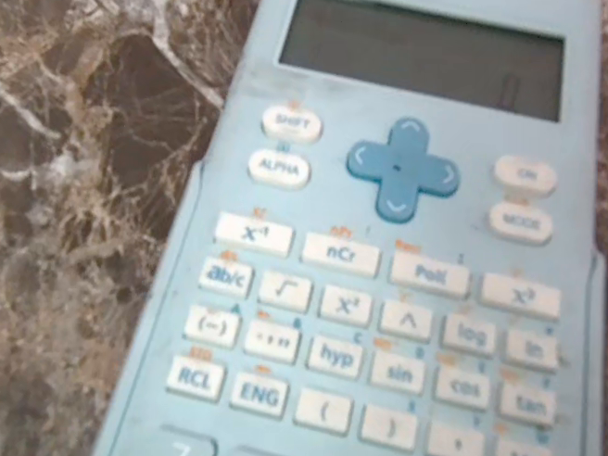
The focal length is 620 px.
Determine whether the spot at (449, 158) is positioned at a distance of less than 5.4 cm from the camera. (Y/N)
N
Tell which is farther away: the spot at (1, 219) or the spot at (257, 70).
spot at (1, 219)
Guess how far the light-blue calculator @ (395, 352) is from the lens. Give it in cm. Leave out the unit.
9.4
How far is the spot at (153, 112) from me, looking through this camera? Give it in cm. Leave out the unit.
14.7
Less than 5 cm from the camera: is that where the spot at (505, 119) is? (Y/N)
N
From where this photo was taken, how far away is the spot at (271, 419)? Give it in cm. Leave out the unit.
8.9
